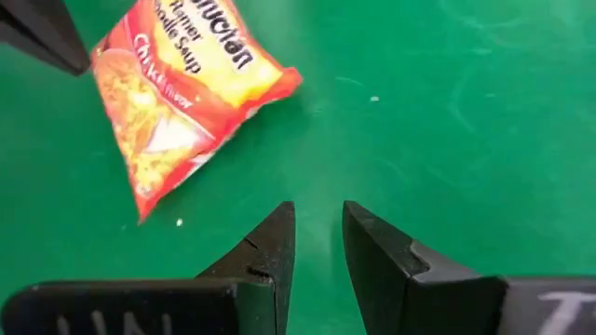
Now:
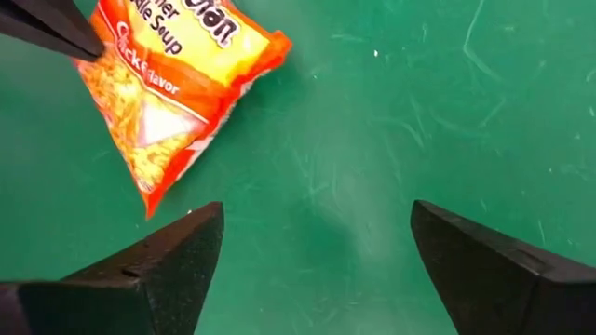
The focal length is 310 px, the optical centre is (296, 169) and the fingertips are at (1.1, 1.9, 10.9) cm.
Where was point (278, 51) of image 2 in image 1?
[288, 84]
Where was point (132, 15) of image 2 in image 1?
[158, 33]
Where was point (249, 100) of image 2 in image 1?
[253, 124]
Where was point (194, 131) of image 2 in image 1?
[199, 145]
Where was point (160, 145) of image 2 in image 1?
[165, 154]
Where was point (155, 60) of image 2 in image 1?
[173, 76]
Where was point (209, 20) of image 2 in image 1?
[229, 47]
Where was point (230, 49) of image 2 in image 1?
[245, 76]
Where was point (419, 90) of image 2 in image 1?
[408, 136]
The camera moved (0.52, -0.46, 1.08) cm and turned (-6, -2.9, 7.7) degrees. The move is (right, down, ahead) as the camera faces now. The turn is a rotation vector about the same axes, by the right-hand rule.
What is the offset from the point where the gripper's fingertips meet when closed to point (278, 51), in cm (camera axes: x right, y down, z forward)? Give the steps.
Same point in image 1: (288, 84)
Lens distortion: small
With the camera's turn undone = (288, 84) rotated by (6, 2.9, -7.7) degrees = (290, 49)
Parallax in x = 290 - 278 = 12 px
Pixels from centre = 290 - 296 = -6 px
Depth = (focal length · move right - pixels from centre · move ahead) / parallax = (310 · 0.52 - (-6) · 1.08) / 12 = (161.2 - (-6.48)) / 12 = 167.68 / 12 = 14.0 cm
Right of the camera = (x - centre x) · depth / focal length = (278 - 296) · 14.0 / 310 = -0.8 cm
Down from the camera = (y - centre y) · depth / focal length = (51 - 169) · 14.0 / 310 = -5.3 cm
From the fingertips = (right, down, depth) - fingertips = (-0.8, -5.3, 14.0) - (1.1, 1.9, 10.9) = (-1.9, -7.2, 3.1) cm
Between the fingers? no
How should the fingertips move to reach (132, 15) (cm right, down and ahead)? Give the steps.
Same point in image 1: (158, 33)
Lens distortion: small
With the camera's turn undone = (158, 33) rotated by (6, 2.9, -7.7) degrees = (151, 16)
Parallax in x = 151 - 132 = 19 px
Pixels from centre = 151 - 296 = -145 px
Depth = (focal length · move right - pixels from centre · move ahead) / parallax = (310 · 0.52 - (-145) · 1.08) / 19 = (161.2 - (-156.6)) / 19 = 317.8 / 19 = 16.7 cm
Right of the camera ≈ -9.0 cm
Down from the camera ≈ -8.4 cm
From the fingertips = (right, down, depth) - fingertips = (-9.0, -8.4, 16.7) - (1.1, 1.9, 10.9) = (-10.1, -10.3, 5.8) cm
Between the fingers? no
